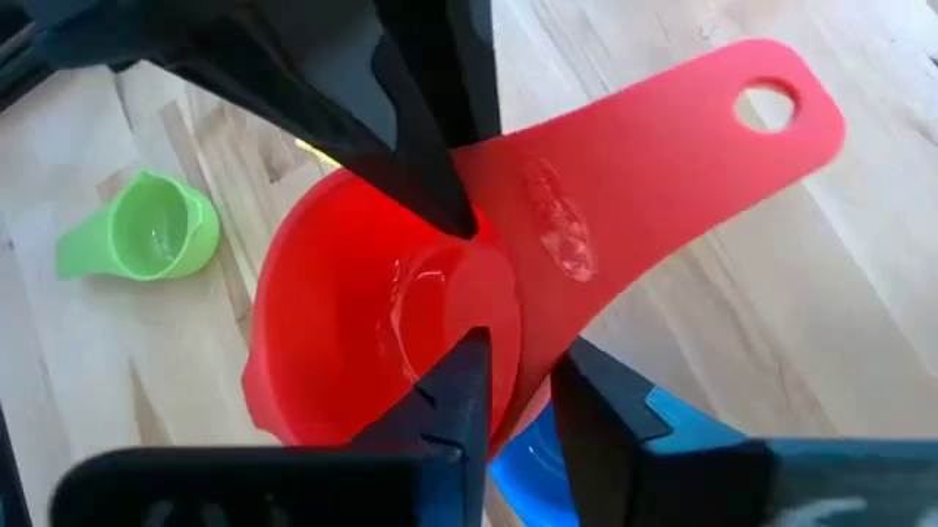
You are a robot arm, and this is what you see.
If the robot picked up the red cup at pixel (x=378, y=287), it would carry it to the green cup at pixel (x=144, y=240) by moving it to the left in the frame.
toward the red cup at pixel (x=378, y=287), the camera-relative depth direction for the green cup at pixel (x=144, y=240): closer
